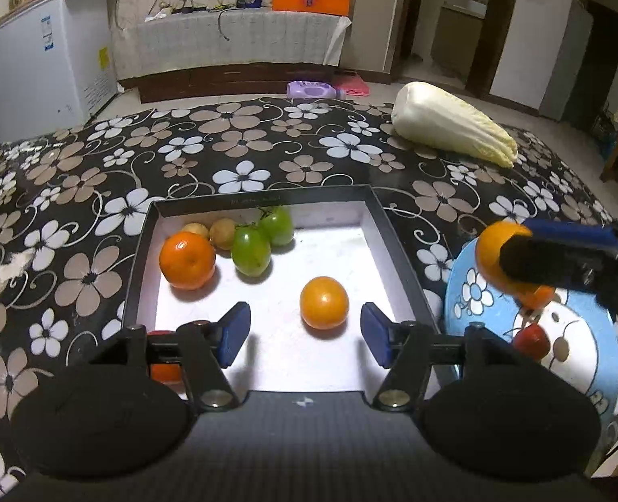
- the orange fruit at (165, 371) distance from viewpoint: 141 mm
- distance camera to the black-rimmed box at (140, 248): 178 mm
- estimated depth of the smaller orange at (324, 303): 168 mm
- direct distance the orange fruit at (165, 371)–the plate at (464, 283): 213 mm
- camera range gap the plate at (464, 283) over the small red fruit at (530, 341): 44 mm
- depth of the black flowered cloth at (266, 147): 338 mm
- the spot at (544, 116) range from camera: 2242 mm
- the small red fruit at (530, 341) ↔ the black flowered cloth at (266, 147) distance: 330 mm
